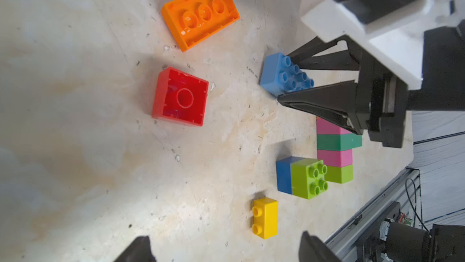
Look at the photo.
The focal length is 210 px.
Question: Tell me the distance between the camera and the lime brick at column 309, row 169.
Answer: 20.8 centimetres

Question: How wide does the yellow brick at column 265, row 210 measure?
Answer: 2.3 centimetres

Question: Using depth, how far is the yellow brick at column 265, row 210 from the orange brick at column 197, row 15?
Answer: 16.9 centimetres

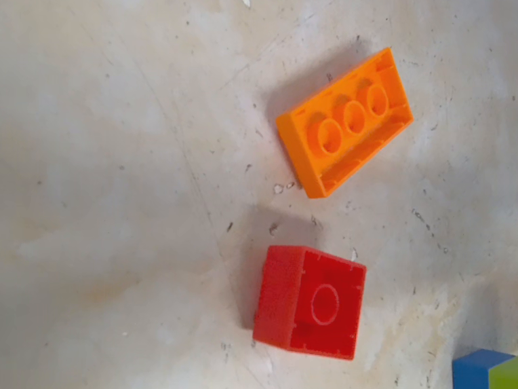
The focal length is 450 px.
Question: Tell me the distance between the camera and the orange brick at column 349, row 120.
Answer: 18.1 centimetres

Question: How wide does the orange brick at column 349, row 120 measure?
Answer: 3.1 centimetres

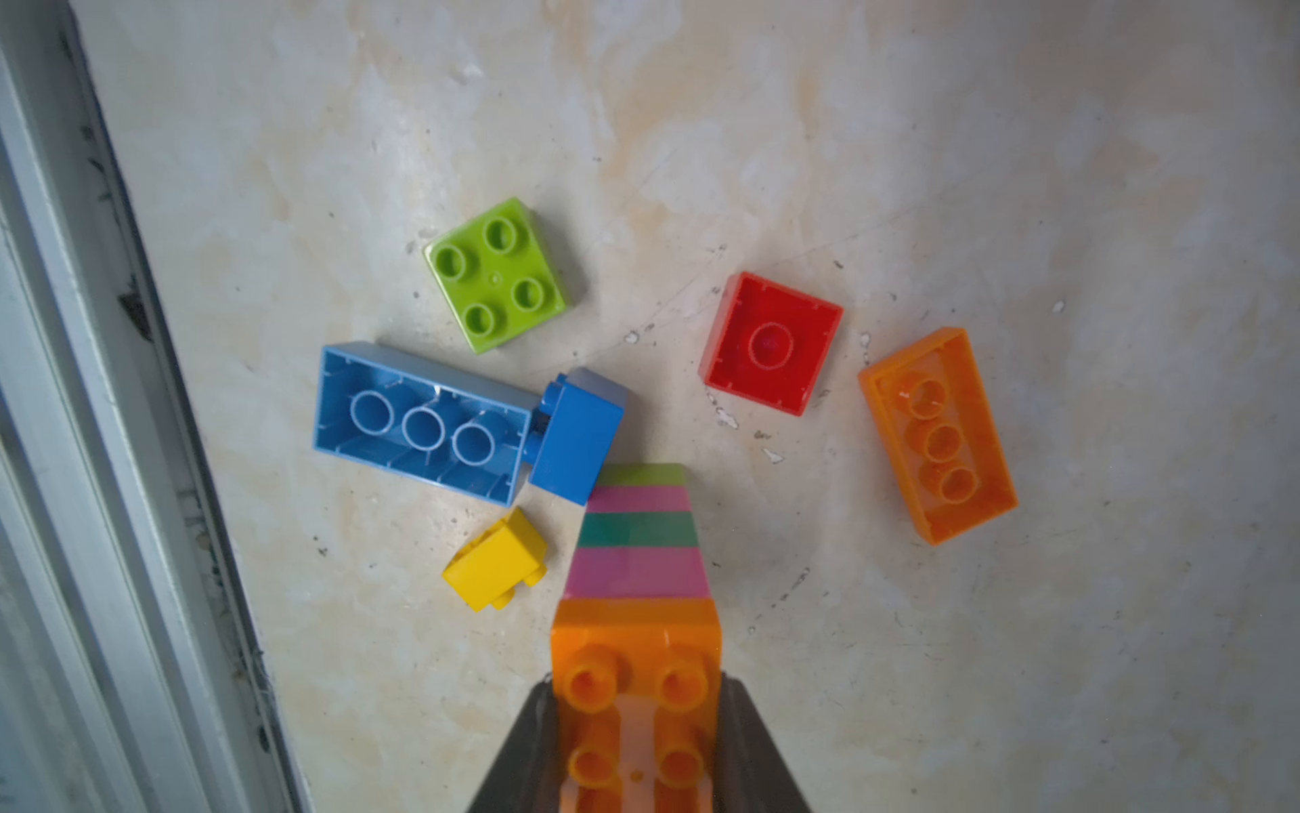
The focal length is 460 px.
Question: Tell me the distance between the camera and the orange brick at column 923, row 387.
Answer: 15.5 centimetres

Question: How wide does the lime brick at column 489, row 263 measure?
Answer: 3.2 centimetres

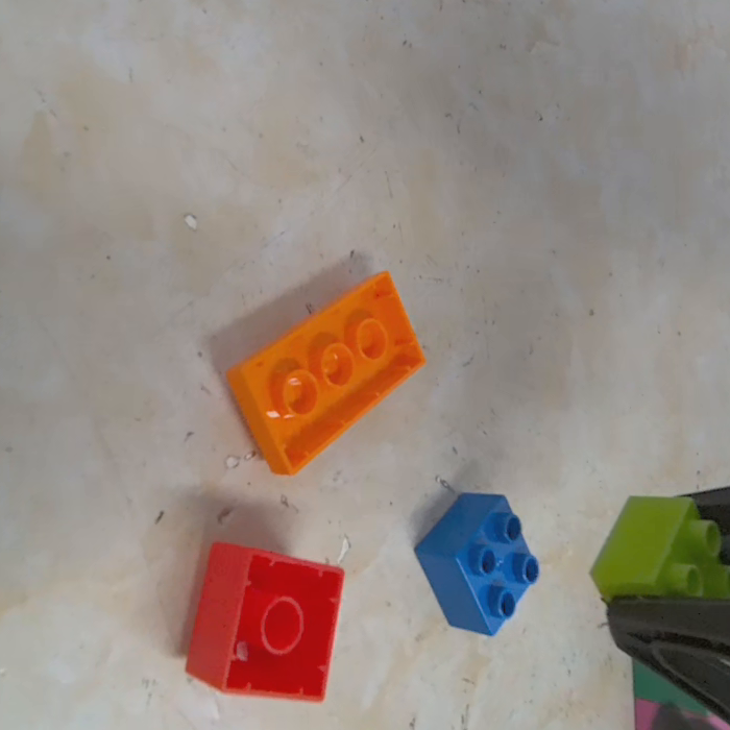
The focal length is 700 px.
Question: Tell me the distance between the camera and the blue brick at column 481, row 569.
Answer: 21.9 centimetres

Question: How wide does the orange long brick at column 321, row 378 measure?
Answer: 3.1 centimetres

